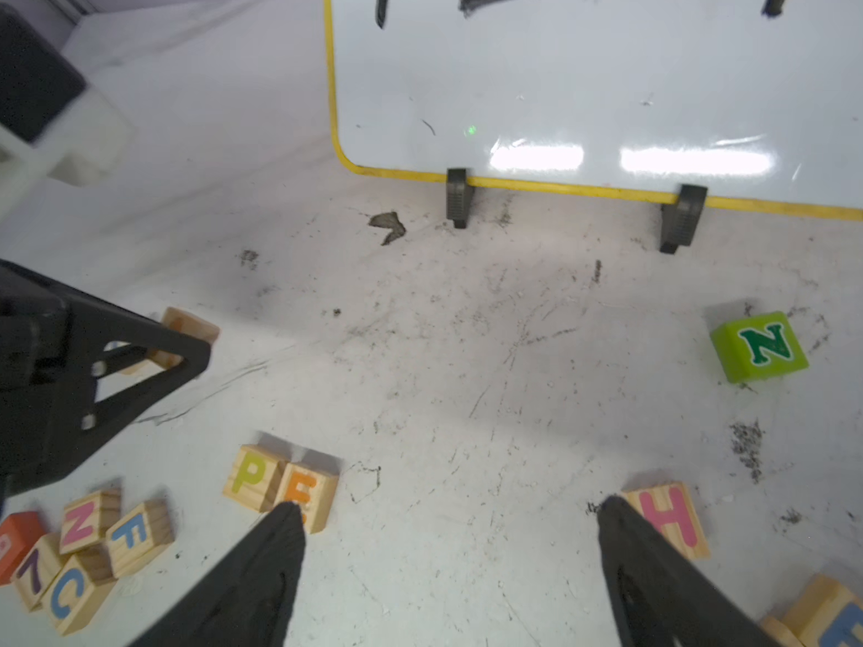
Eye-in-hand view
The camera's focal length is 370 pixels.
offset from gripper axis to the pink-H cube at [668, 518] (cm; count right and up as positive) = (10.7, -7.8)
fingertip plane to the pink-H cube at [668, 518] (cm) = 5.8
